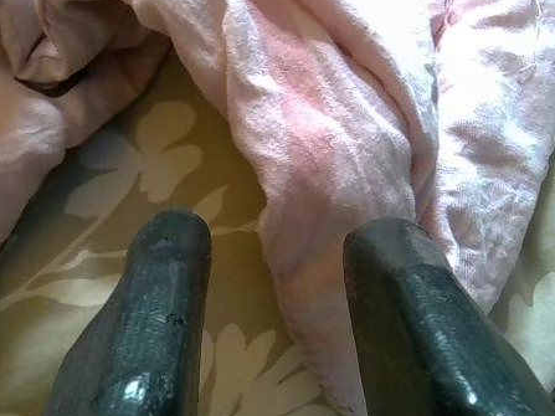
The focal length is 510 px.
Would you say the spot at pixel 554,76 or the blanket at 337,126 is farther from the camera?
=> My answer is the spot at pixel 554,76.
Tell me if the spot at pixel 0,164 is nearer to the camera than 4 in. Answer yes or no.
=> no
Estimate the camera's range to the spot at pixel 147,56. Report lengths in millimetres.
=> Around 157 mm.
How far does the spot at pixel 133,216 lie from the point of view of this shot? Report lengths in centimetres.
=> Maybe 14.8 cm.
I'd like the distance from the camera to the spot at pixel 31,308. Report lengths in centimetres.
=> Approximately 13.7 cm.
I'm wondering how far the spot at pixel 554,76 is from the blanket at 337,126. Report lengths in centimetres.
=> Roughly 9.1 cm in a straight line.
